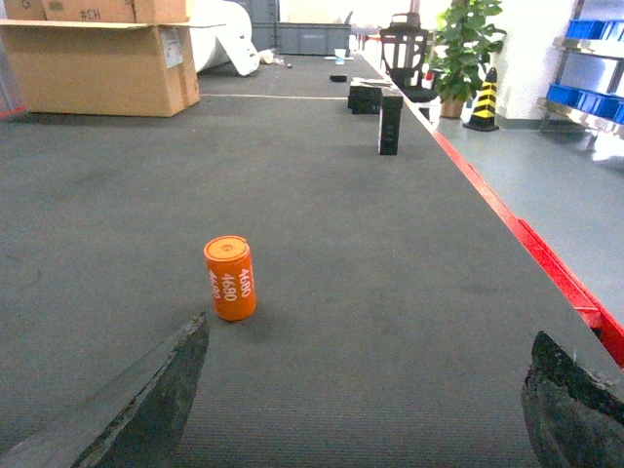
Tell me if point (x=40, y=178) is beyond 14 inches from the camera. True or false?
true
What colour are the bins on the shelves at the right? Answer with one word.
Blue
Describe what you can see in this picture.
A small orange cylinder stands on a long dark grey surface between two dark gripper fingers, with a black box farther back and cardboard boxes, a chair, a leafy plant and blue bins in the background.
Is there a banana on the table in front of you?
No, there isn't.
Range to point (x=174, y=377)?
3.2 inches
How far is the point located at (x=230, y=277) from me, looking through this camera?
15.2 inches
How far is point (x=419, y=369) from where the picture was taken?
14.6 inches
